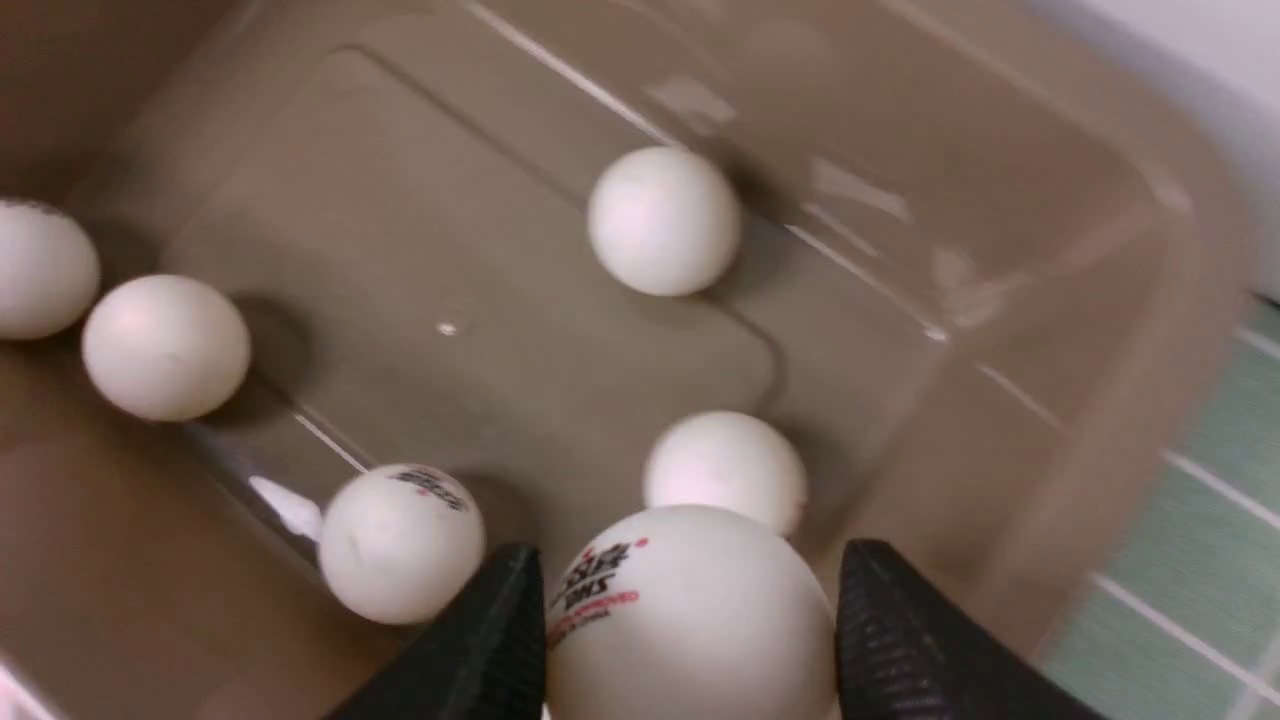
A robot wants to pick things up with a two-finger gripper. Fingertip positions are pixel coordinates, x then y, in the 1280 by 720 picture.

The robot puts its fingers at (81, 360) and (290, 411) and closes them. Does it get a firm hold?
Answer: Yes

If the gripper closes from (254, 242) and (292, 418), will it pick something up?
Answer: No

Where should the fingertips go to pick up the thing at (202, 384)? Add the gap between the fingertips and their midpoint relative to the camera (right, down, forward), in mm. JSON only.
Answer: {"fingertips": [[125, 424], [256, 290]], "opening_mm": 54, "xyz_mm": [-138, -6, 268]}

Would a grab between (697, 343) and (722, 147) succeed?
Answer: No

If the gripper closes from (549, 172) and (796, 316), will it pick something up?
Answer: Yes

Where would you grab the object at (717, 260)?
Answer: [[593, 163], [753, 321]]

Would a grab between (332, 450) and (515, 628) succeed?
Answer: Yes

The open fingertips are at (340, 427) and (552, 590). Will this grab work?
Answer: Yes

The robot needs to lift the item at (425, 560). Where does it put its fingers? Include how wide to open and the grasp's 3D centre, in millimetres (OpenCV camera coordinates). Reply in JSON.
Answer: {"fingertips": [[371, 436], [461, 659]], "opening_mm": 67, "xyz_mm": [-67, 46, 251]}

